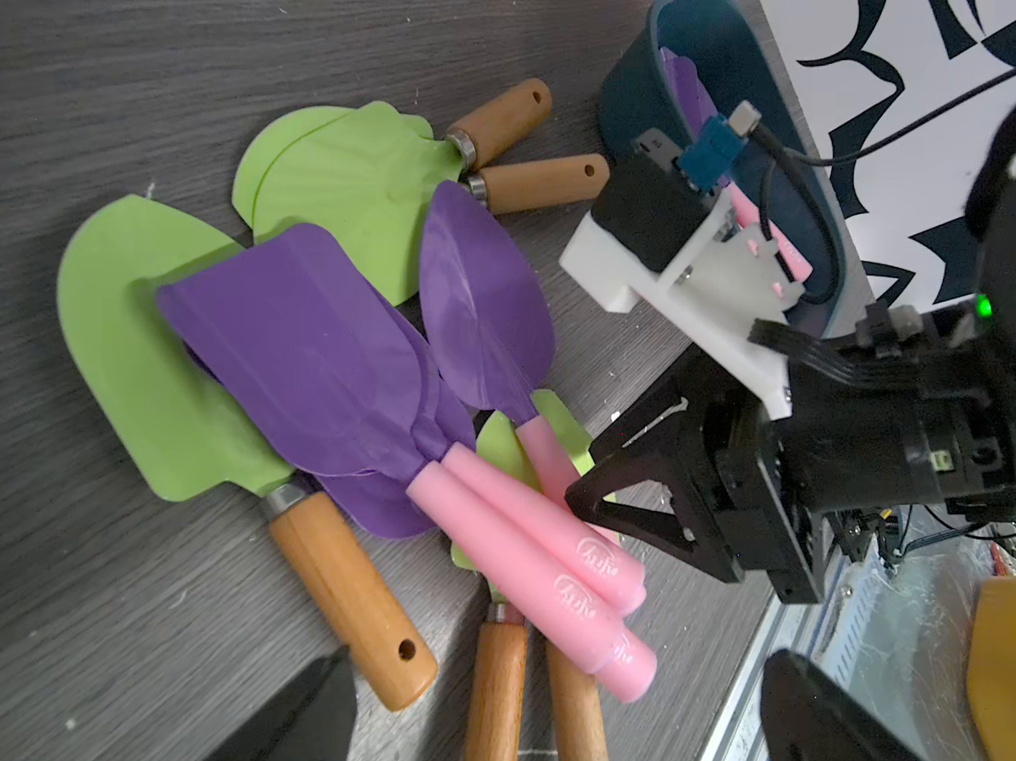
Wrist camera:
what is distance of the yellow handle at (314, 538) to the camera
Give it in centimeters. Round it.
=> 17 cm
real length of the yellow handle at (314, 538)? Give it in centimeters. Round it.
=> 8 cm
